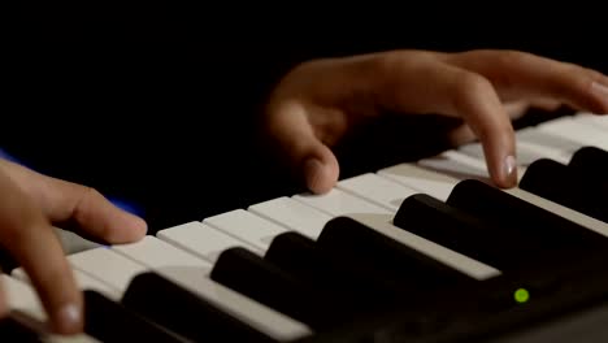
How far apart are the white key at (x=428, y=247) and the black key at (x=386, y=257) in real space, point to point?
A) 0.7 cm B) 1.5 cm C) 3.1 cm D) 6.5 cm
C)

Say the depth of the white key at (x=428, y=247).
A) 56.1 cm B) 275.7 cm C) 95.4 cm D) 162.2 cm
C)

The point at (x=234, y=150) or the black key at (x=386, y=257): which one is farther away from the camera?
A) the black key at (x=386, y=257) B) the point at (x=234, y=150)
B)

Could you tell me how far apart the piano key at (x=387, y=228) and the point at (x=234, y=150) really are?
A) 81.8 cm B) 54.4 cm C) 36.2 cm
C)

